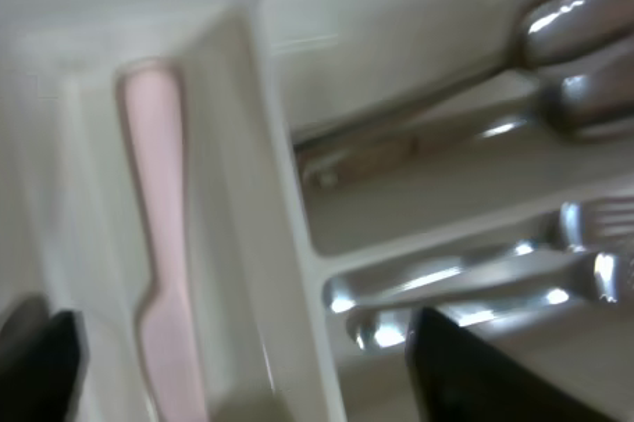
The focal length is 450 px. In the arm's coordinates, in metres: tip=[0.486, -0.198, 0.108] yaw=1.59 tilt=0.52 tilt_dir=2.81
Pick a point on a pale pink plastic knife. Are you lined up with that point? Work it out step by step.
Pale pink plastic knife: at (157, 242)
Where the gripper would land: (202, 254)
Offset right in the image ≈ -0.019 m
Offset up in the image ≈ 0.005 m
Image right, in the arm's axes = (cos(yaw), sin(yaw)) = (cos(1.59), sin(1.59)) = (-0.019, 1.000)
Image up, in the arm's axes = (-sin(yaw), cos(yaw)) = (-1.000, -0.019)
Move = offset right × image right + offset up × image up = -0.019 × (-0.019, 1.000) + 0.005 × (-1.000, -0.019) = (-0.005, -0.019) m
Target = tip + move = (0.486, -0.198) + (-0.005, -0.019) = (0.481, -0.217) m
Length of the move = √((-0.005)² + (-0.019)²) = 0.01965 m
Lined up (within 0.02 m)? 0.01965 < 0.02, so yes
